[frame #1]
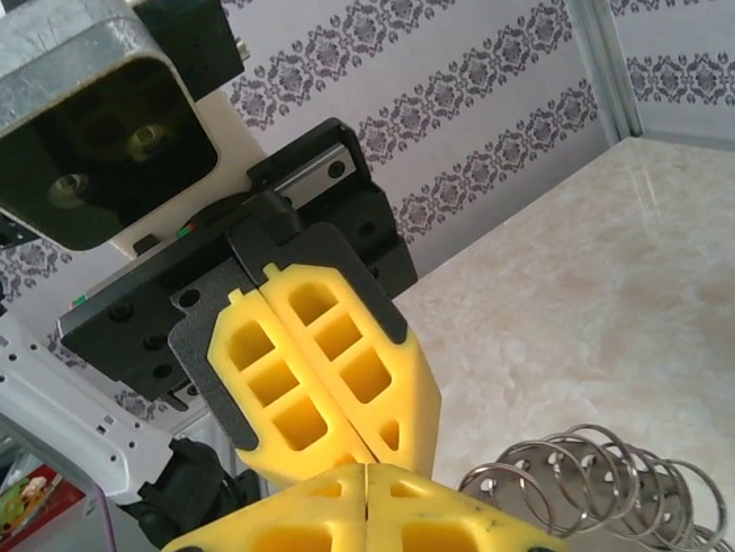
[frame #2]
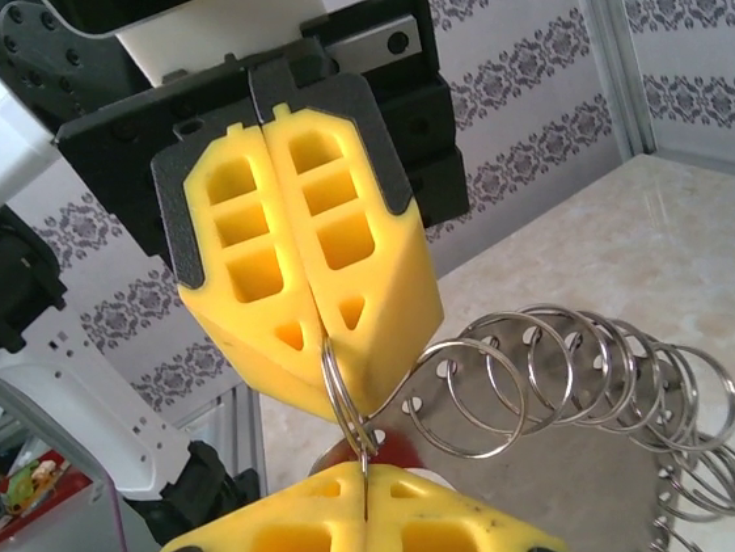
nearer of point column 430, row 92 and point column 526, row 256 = point column 430, row 92
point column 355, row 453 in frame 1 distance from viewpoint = 114mm
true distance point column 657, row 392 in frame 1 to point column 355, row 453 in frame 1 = 418mm
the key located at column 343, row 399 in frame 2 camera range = 90mm
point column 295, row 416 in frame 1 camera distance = 121mm
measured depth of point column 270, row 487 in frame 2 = 616mm
